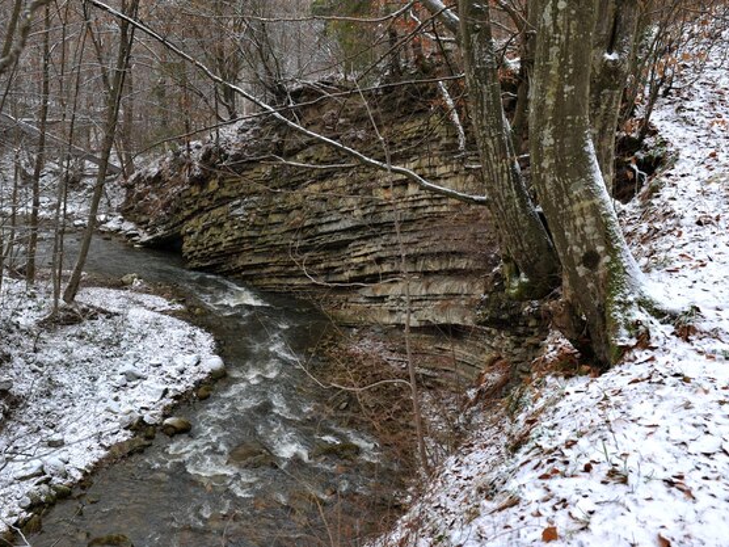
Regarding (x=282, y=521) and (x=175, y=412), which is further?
(x=175, y=412)

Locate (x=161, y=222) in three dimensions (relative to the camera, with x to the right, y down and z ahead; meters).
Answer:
(-7.44, -1.88, 17.61)

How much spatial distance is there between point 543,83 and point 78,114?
9976 millimetres

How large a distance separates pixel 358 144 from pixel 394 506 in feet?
31.9

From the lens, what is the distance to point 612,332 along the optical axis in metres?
3.76

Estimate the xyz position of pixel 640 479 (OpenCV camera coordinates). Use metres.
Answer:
(1.49, 1.11, 2.67)

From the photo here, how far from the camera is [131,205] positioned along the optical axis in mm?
19349

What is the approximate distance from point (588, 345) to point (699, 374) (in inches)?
37.0

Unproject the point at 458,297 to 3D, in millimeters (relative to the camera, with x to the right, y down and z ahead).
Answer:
(1944, 490, 10173)

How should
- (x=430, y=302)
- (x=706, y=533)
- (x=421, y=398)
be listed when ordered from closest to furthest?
(x=706, y=533) → (x=421, y=398) → (x=430, y=302)

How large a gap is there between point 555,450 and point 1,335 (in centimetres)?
944

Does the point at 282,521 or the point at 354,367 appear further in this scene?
the point at 354,367

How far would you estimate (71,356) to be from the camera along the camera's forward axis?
9.30m

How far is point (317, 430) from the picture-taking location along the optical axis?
24.6ft

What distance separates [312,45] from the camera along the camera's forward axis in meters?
20.2

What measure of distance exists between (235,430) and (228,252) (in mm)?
8719

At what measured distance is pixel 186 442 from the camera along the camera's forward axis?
7749mm

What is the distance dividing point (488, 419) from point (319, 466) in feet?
9.02

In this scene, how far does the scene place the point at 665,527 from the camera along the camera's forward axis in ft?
7.73

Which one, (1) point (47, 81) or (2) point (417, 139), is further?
(2) point (417, 139)

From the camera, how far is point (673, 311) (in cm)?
375

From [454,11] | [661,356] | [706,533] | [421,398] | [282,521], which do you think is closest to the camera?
[706,533]

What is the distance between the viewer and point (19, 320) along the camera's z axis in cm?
937
